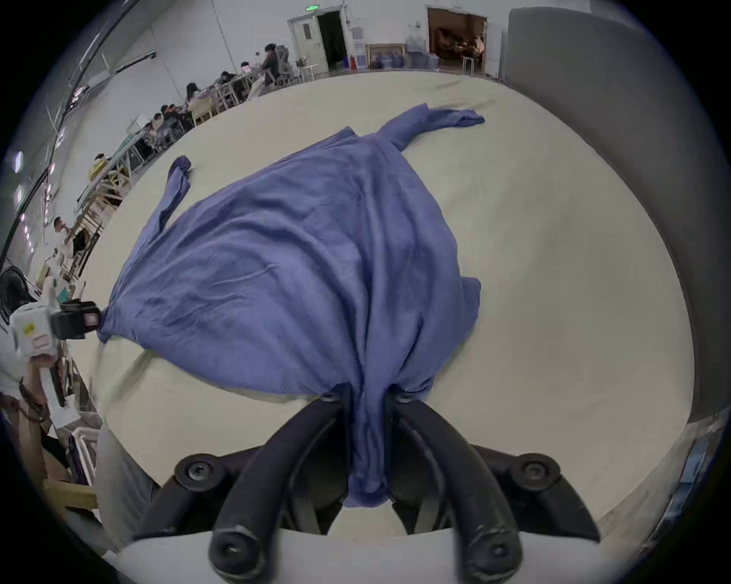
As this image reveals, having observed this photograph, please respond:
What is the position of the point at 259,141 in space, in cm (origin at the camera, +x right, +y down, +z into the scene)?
(-22.8, -32.6, 35.6)

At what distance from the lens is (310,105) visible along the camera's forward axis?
0.41 meters

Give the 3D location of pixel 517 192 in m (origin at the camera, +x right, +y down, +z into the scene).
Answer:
(0.203, -0.133, 0.222)

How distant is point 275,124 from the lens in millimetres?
390

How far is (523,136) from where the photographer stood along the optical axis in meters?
0.27

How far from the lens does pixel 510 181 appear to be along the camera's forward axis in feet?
0.75

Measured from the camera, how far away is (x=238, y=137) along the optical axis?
402 mm

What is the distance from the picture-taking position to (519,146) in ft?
0.84

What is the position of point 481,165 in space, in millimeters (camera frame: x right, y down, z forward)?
(164, -180, 245)

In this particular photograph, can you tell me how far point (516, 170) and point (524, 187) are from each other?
0.04 m

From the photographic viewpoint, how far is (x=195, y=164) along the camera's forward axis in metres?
0.39

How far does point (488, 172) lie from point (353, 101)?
15.59 inches

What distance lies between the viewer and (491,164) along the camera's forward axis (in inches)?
9.58

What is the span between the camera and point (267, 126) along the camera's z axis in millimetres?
392

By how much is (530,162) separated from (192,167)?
2.401 feet
